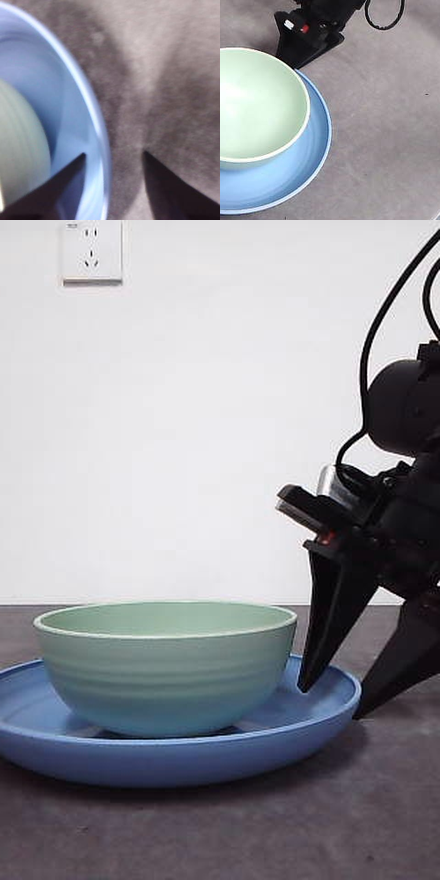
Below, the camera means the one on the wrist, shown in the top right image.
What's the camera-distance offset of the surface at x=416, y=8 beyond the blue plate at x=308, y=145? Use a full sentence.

The camera's distance to the surface at x=416, y=8 is greater than its distance to the blue plate at x=308, y=145 by 226 mm.

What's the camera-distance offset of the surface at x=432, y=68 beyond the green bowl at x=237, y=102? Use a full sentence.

The camera's distance to the surface at x=432, y=68 is greater than its distance to the green bowl at x=237, y=102 by 129 mm.

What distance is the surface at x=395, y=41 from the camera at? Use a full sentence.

The surface at x=395, y=41 sits 591 mm from the camera.

